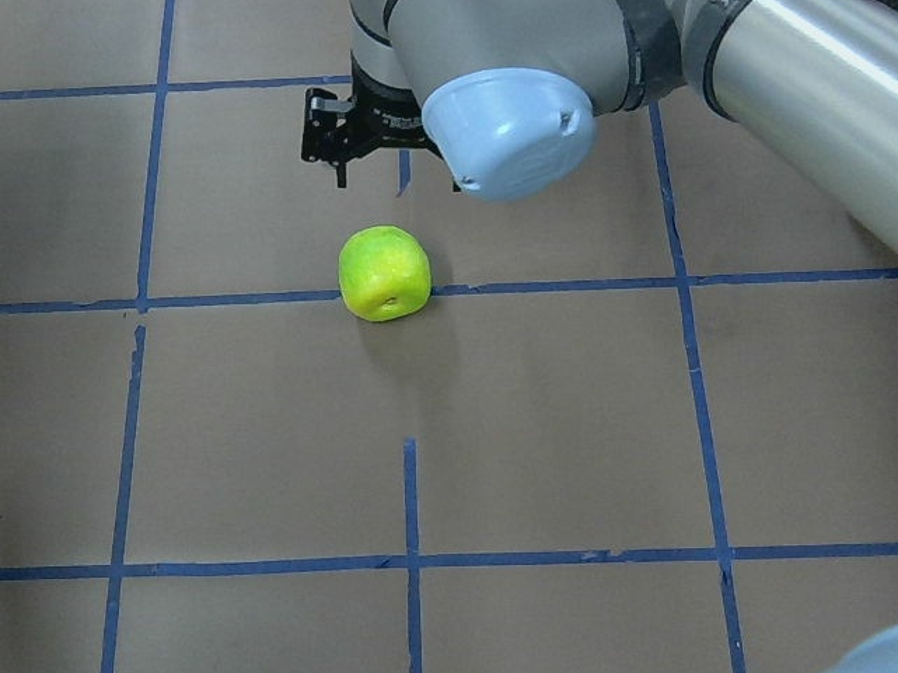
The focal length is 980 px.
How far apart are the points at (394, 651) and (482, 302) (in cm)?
30.6
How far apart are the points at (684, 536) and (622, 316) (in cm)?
19.5
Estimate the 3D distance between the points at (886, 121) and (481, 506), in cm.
49.8
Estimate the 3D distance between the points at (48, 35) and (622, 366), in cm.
68.2
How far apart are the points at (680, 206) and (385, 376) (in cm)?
31.7
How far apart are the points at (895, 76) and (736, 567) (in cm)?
49.3
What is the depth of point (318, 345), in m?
0.866
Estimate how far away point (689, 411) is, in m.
0.826
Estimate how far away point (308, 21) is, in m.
1.022
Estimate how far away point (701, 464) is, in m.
0.806
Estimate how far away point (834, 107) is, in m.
0.397
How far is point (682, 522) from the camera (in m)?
0.787
